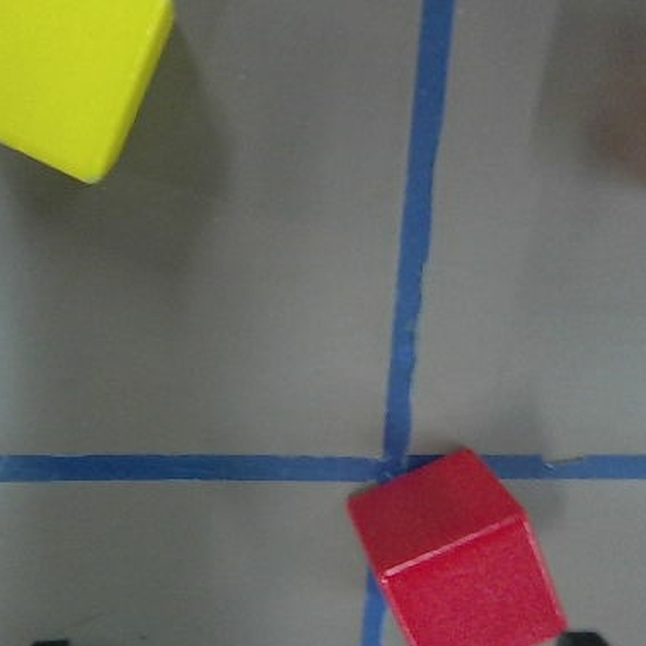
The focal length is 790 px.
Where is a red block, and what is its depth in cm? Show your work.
Location: (449, 539)
Edge pixels: (386, 595), (532, 534)
Span in pixels = sqrt((532 - 386)^2 + (595 - 534)^2) = 158 px
Real span: about 4.8 cm
Distance from the camera = focal length * real span / span in pixels = 790 * 4.8 / 158 = 24.0 cm
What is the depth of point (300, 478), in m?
0.282
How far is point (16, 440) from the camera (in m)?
0.270
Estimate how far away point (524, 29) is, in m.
0.239
